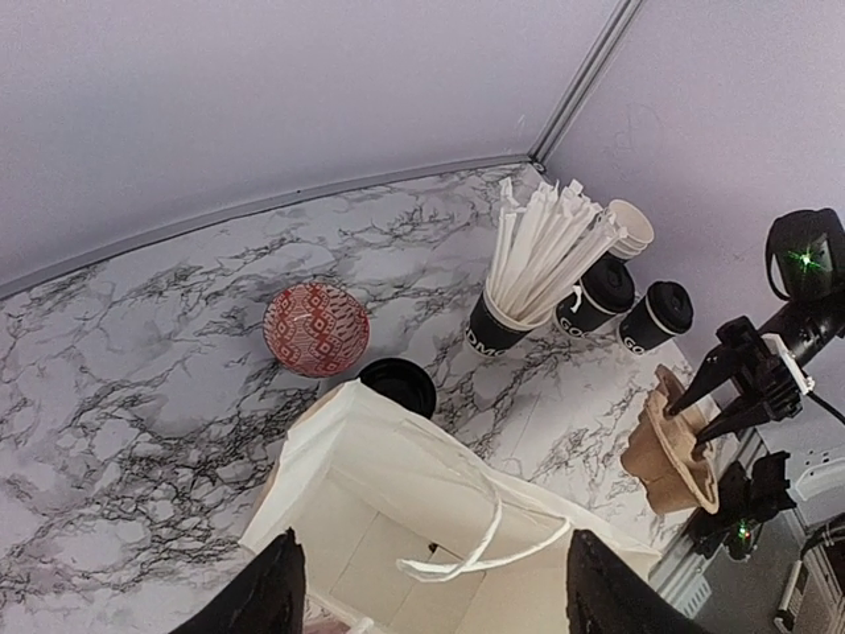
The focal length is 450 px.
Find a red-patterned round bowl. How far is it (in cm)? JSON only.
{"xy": [314, 322], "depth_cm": 52.4}
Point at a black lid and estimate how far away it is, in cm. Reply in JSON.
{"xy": [670, 303], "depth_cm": 59.2}
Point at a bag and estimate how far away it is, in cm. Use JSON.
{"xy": [424, 540], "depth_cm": 44.1}
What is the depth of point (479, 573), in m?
0.44
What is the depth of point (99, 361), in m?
0.42
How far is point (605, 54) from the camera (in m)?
0.70
